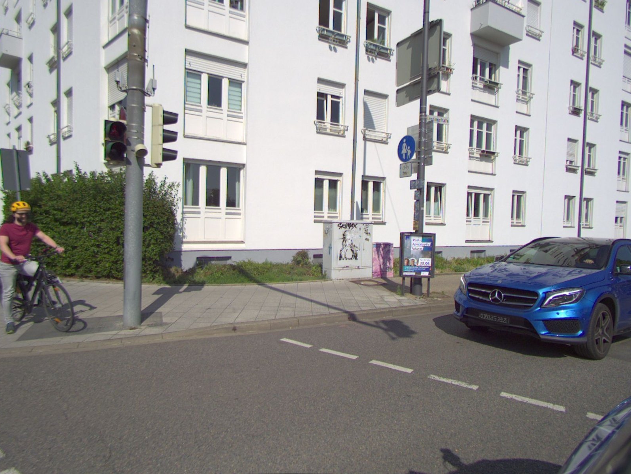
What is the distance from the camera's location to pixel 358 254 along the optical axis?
10.5 meters

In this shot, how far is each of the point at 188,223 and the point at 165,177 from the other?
1.67 metres

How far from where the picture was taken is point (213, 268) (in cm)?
977

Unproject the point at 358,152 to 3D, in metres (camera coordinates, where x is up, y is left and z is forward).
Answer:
(2.74, -1.44, 13.33)

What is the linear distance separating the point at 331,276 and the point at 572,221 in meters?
17.0

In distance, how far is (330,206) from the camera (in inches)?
522

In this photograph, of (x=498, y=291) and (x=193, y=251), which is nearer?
(x=498, y=291)

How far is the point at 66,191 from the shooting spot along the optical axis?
8.98m

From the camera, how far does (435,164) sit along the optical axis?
1534 centimetres

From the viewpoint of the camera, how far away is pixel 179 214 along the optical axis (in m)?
10.3

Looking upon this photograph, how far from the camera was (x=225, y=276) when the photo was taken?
939 centimetres

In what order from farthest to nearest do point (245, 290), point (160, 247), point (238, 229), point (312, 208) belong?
point (312, 208) → point (238, 229) → point (160, 247) → point (245, 290)

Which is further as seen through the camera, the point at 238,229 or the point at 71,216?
the point at 238,229

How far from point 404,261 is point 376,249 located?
2441mm

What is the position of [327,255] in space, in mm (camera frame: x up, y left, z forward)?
(-469, -299, 10330)

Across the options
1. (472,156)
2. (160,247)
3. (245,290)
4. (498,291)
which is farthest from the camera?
(472,156)

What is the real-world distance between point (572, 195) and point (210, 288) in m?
20.3

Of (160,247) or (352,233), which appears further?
(352,233)

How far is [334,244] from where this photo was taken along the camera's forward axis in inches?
398

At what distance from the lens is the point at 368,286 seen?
9.36 meters

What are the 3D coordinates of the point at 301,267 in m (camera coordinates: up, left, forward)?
(-0.83, 0.39, 11.01)

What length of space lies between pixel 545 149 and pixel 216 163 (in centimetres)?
1604

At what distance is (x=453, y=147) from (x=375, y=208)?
4.40 meters
